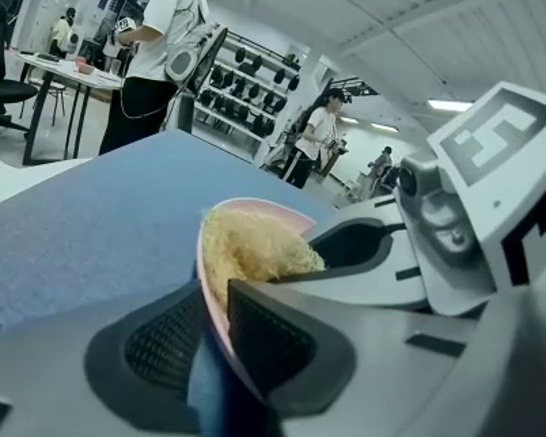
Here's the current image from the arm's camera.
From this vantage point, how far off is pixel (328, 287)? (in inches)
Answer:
I'd estimate 4.7 in.
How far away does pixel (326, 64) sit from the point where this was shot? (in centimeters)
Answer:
408.0 cm from the camera.
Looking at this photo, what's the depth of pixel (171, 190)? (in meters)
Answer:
Roughly 0.222 m.
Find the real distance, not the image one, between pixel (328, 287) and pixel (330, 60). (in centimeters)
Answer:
About 410.2 cm.
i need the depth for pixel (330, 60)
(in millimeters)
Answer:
Maybe 3003 mm.
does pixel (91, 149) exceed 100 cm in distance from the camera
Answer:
Yes
